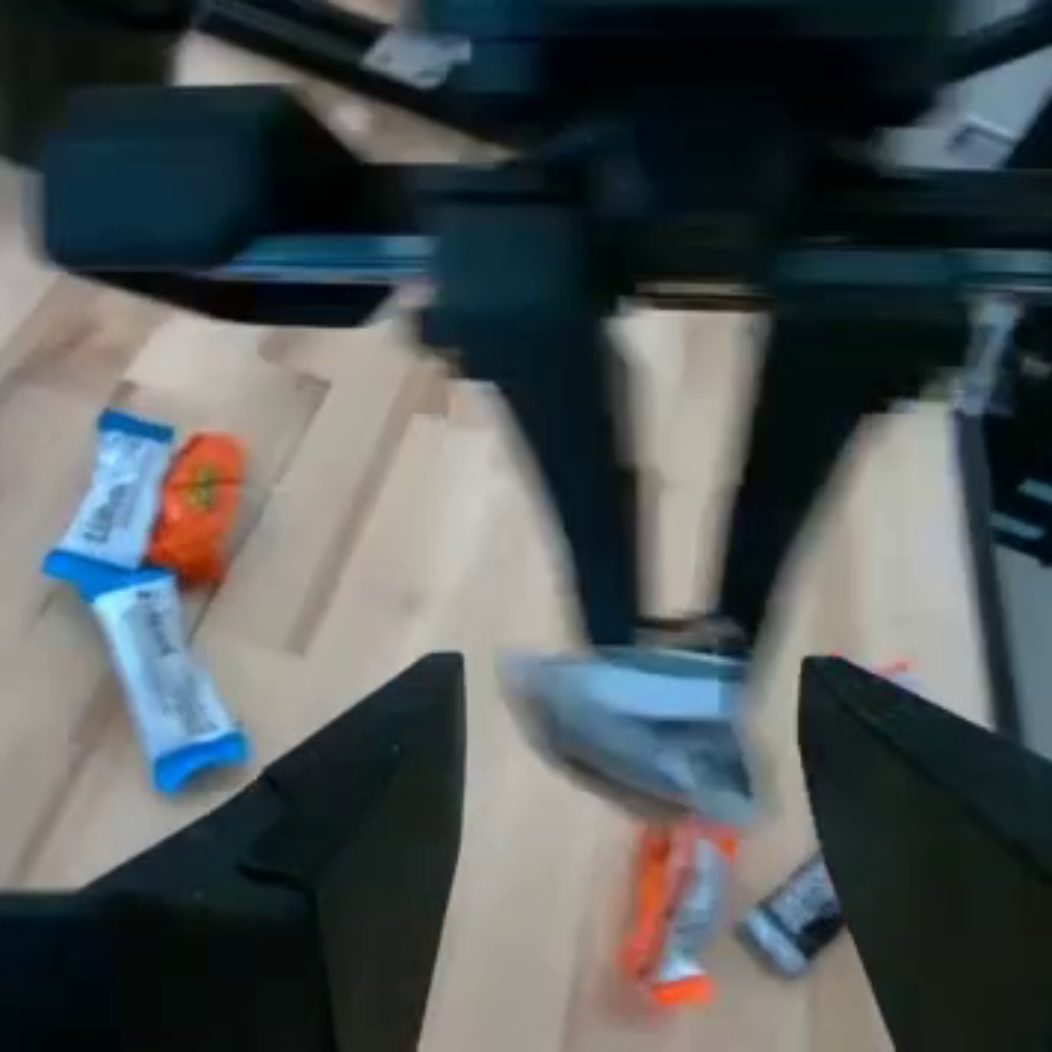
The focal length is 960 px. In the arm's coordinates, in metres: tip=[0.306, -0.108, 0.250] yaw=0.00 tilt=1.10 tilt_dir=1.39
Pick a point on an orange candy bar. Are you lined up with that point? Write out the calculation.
Orange candy bar: pixel (202, 480)
Where the gripper would land, going straight down: (637, 695)
Error right in the picture ≈ -0.086 m
Error up in the picture ≈ 0.225 m
Picture right, in the arm's axes = (cos(yaw), sin(yaw)) = (cos(0.00), sin(0.00)) = (1.000, 0.000)
Picture up, in the arm's axes = (-sin(yaw), cos(yaw)) = (0.000, 1.000)
Move = error right × picture right + error up × picture up = -0.086 × (1.000, 0.000) + 0.225 × (0.000, 1.000) = (-0.086, 0.225) m
New position = tip + move = (0.306, -0.108) + (-0.086, 0.225) = (0.220, 0.117) m
Distance to move = √((-0.086)² + 0.225²) = 0.241 m
Lined up (within 0.02 m)? 0.241 ≥ 0.02, so no
